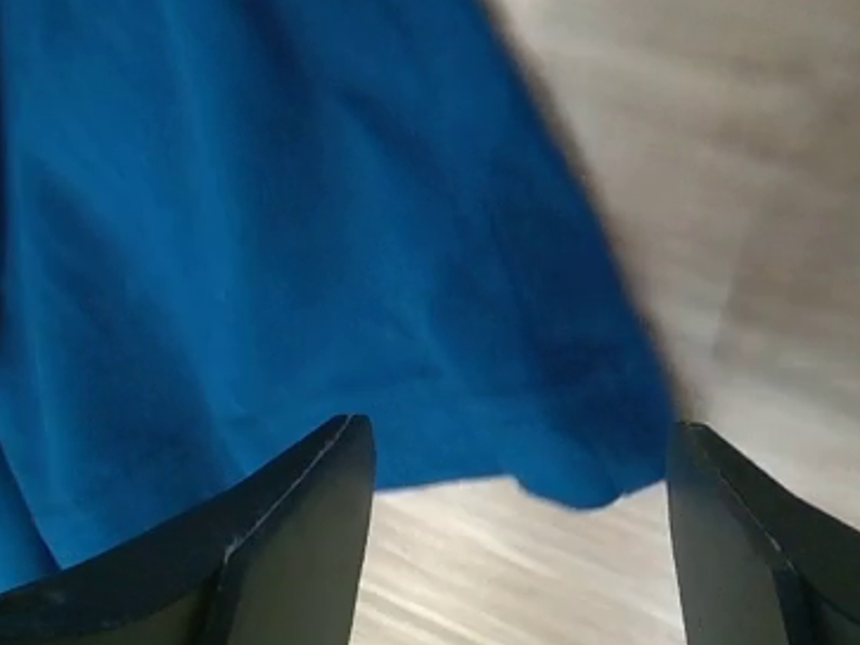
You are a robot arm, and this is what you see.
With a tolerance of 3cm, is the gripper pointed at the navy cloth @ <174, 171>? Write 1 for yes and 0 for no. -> 0
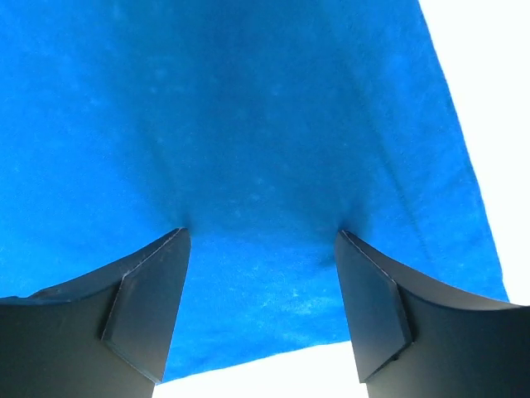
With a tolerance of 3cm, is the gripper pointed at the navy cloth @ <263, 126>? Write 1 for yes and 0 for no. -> 0
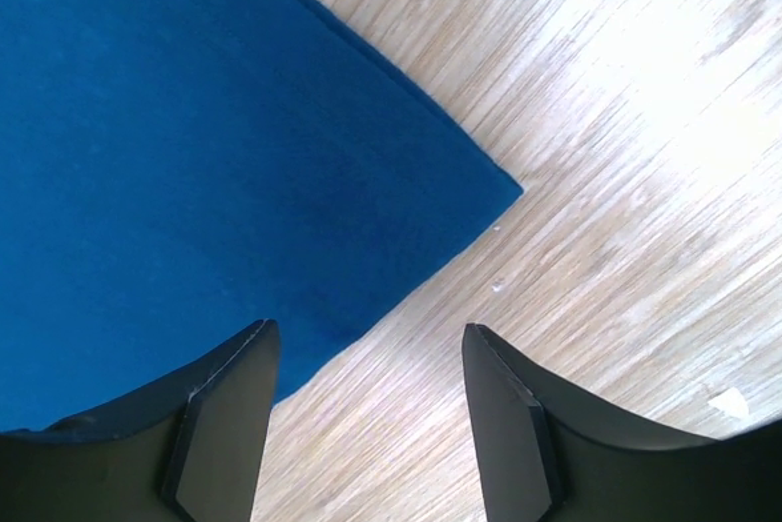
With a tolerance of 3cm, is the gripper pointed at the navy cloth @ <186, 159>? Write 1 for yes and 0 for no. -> 0
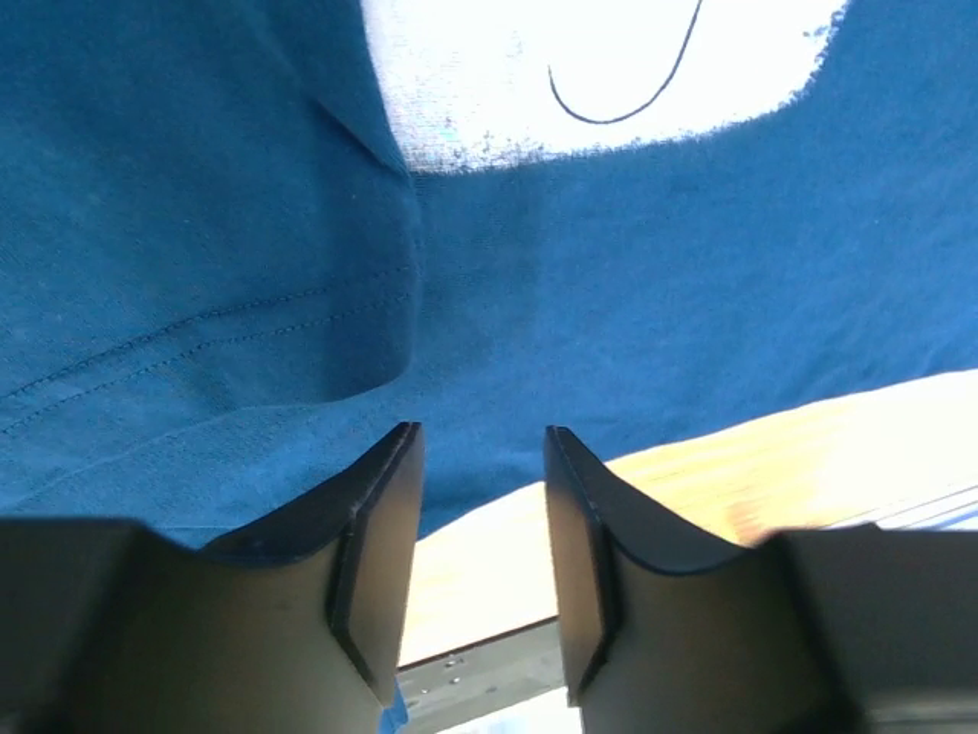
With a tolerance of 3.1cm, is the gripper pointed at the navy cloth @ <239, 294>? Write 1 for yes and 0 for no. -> 0
